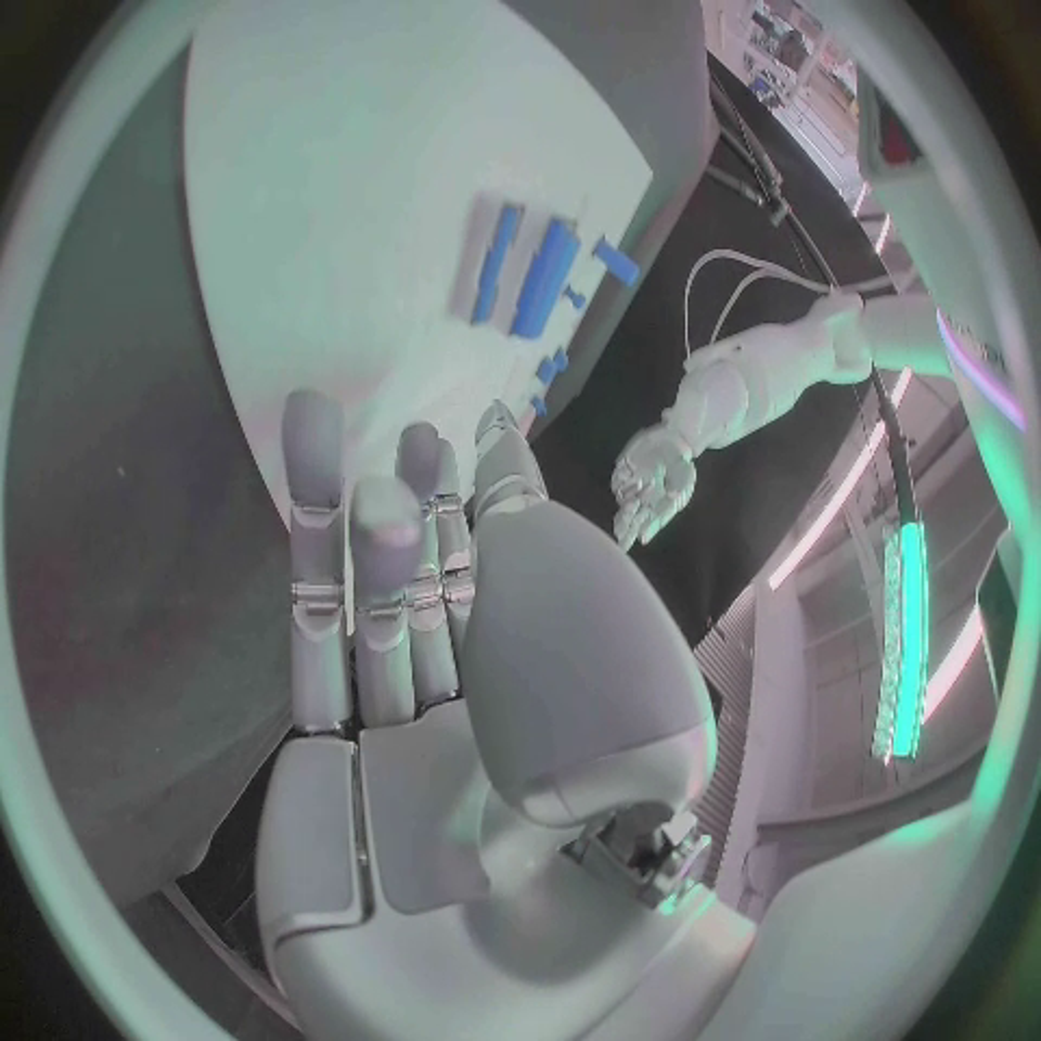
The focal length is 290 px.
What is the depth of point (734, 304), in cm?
50.0
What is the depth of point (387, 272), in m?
0.088
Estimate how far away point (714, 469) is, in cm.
85.5
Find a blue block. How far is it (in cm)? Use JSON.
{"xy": [543, 283], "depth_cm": 14.2}
